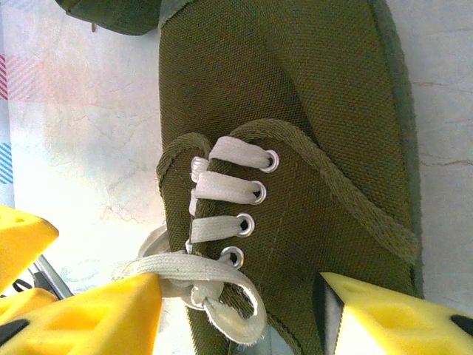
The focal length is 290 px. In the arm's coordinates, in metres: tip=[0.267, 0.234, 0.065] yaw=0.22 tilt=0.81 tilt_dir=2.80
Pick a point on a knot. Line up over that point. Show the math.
Knot: pixel (215, 285)
Going straight down, the gripper lands at: (237, 288)
Offset right in the image ≈ -0.005 m
Offset up in the image ≈ 0.001 m
Image right, in the arm's axes = (cos(yaw), sin(yaw)) = (cos(0.22), sin(0.22)) = (0.976, 0.218)
Image up, in the arm's axes = (-sin(yaw), cos(yaw)) = (-0.218, 0.976)
Move = offset right × image right + offset up × image up = -0.005 × (0.976, 0.218) + 0.001 × (-0.218, 0.976) = (-0.005, 0.000) m
Goal = tip + move = (0.267, 0.234) + (-0.005, 0.000) = (0.262, 0.234) m
Distance to move = √((-0.005)² + 0.000²) = 0.005 m
Already lined up (within 0.02 m)? 0.005 < 0.02, so yes
